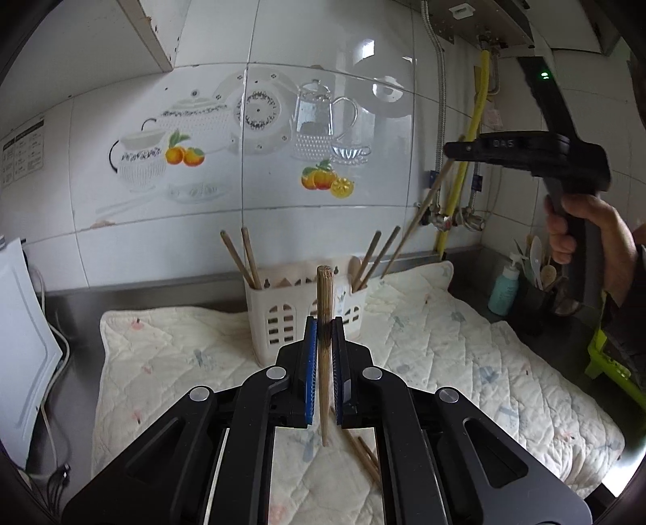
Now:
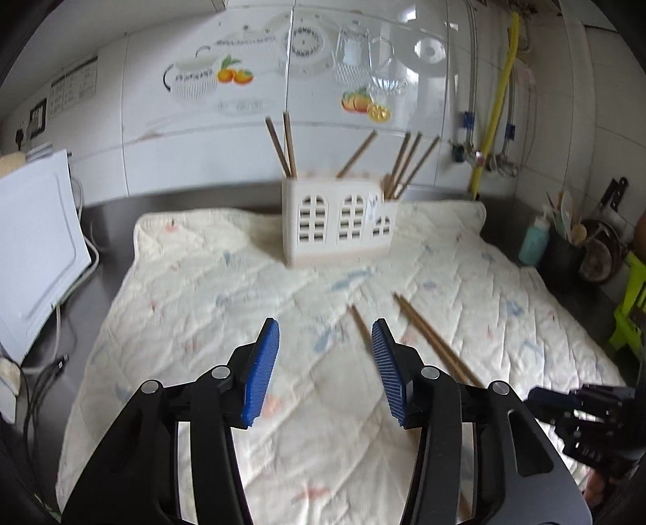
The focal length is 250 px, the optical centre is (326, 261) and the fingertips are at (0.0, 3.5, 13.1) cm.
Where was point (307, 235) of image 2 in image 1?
[277, 339]
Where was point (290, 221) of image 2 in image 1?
[258, 328]
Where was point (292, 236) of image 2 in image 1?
[262, 341]
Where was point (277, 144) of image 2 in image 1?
[236, 258]
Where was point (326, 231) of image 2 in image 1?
[296, 332]
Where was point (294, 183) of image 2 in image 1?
[258, 293]
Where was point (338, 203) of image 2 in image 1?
[306, 307]
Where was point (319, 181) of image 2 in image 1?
[285, 289]
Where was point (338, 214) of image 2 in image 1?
[306, 316]
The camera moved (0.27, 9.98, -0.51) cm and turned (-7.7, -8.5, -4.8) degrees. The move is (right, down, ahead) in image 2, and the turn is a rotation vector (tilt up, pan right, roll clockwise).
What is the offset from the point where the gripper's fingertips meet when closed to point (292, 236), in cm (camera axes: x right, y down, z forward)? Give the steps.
Match in image 1: (262, 341)
Lens distortion: too large to triangulate
Depth: about 36.9 cm
Right of the camera = (x - centre x) * depth / focal length = (292 - 326) * 36.9 / 250 = -5.0 cm
Down from the camera = (y - centre y) * depth / focal length = (236 - 261) * 36.9 / 250 = -3.7 cm
From the fingertips = (right, down, depth) - fingertips = (-5.0, -3.7, 36.9) - (0.0, 3.5, 13.1) = (-5.0, -7.2, 23.8) cm
Would closing now pinch that exact spot? no
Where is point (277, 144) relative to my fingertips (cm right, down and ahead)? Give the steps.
Match in image 1: (236, 258)
Lens distortion: too large to triangulate
Depth: about 28.7 cm
Right of the camera: about -6.1 cm
Down from the camera: about -14.8 cm
From the fingertips = (right, down, depth) - fingertips = (-6.1, -14.8, 28.7) - (0.0, 3.5, 13.1) = (-6.1, -18.3, 15.6) cm
Would closing now pinch that exact spot? no
